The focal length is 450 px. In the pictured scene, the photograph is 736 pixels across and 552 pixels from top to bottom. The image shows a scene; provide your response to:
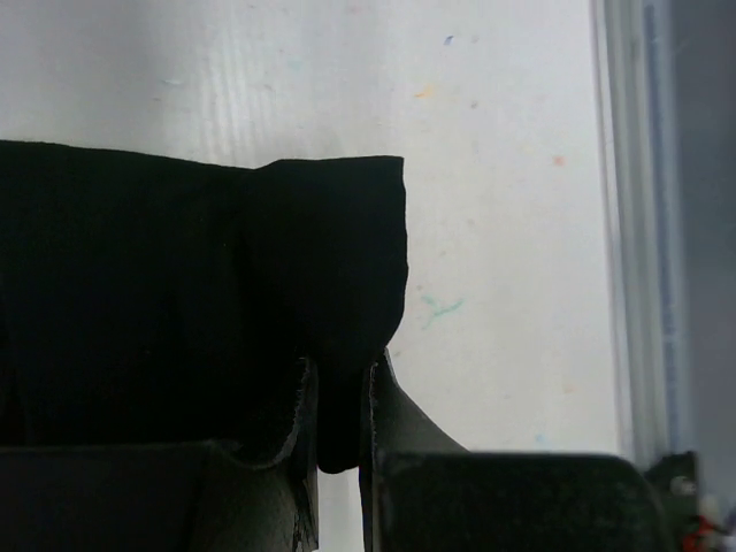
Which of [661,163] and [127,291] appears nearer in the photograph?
[127,291]

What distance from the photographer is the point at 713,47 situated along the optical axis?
1.217ft

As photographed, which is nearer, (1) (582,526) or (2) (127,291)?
(1) (582,526)

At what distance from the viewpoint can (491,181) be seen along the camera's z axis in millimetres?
219

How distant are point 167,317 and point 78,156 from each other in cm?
4.8

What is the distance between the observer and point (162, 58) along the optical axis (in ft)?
0.443

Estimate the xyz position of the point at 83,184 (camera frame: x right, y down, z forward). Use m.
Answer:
(-0.076, -0.025, 0.116)

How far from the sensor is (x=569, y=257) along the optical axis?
25.7 cm

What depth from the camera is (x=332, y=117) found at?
0.169m

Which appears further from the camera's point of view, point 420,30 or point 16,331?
point 420,30

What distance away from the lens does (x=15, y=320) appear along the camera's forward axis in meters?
0.106

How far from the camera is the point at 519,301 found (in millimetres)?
232

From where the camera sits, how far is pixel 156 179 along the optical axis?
0.126m

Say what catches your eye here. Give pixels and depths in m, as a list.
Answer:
- underwear [207,311]: 0.131 m

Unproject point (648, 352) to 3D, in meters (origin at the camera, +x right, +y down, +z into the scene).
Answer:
(0.187, 0.050, 0.305)

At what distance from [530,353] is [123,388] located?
19.1 centimetres

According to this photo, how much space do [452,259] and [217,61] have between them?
122mm

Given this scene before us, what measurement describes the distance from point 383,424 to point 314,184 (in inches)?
2.84
